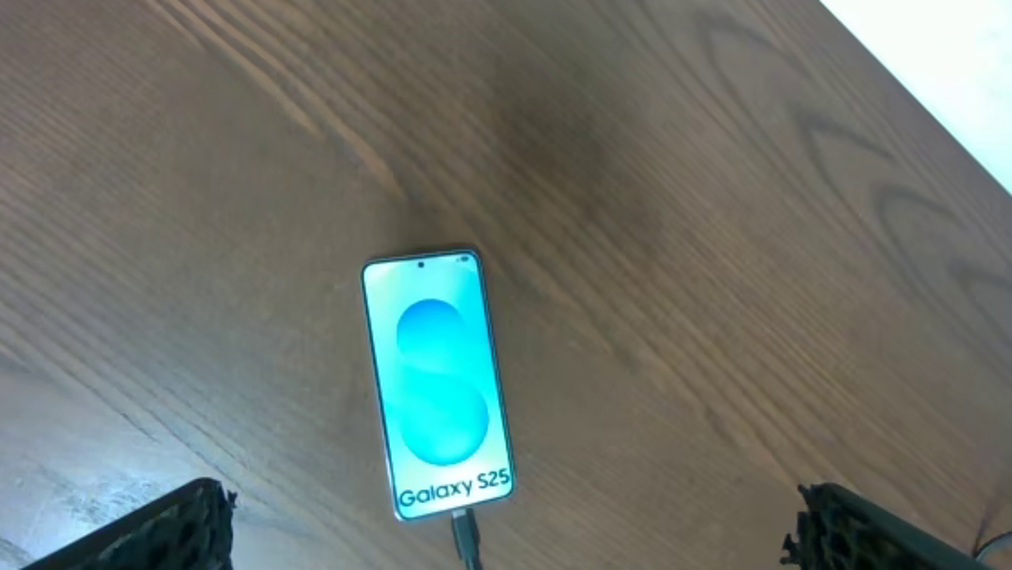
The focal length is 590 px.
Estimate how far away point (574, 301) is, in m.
0.38
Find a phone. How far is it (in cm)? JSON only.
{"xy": [430, 328], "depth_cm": 33.8}
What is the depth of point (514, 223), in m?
0.37
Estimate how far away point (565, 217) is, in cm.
38.2
